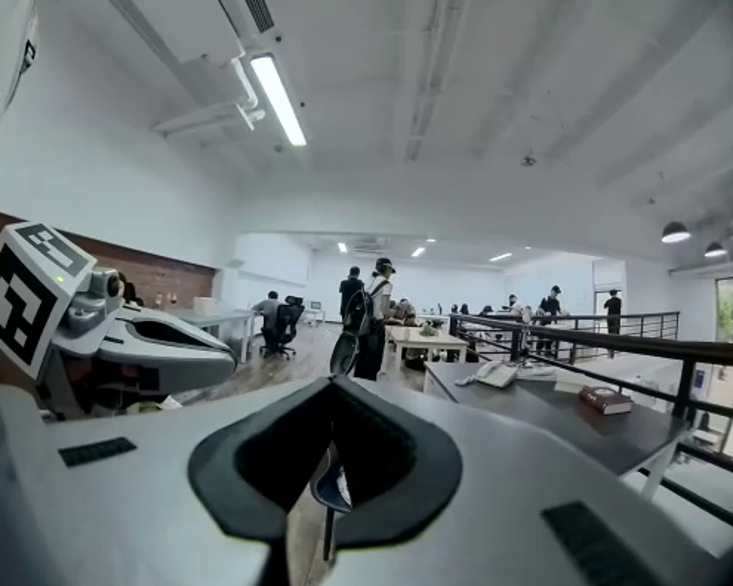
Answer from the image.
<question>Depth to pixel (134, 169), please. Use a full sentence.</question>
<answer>The distance between the lens and pixel (134, 169) is 1.32 m.</answer>
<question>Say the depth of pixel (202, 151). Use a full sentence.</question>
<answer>In camera coordinates, pixel (202, 151) has a depth of 2.22 m.</answer>
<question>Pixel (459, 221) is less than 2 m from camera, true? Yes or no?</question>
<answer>no</answer>
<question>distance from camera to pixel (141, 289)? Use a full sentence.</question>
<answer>Looking through the camera, pixel (141, 289) is about 1.79 m away.</answer>
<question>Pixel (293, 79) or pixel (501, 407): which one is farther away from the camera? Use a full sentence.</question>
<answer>Ranking pixel (293, 79) and pixel (501, 407) by depth, the farther comes out as pixel (293, 79).</answer>
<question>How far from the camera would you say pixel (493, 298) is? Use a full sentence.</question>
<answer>From the viewpoint of this photo, pixel (493, 298) is 5.75 m away.</answer>
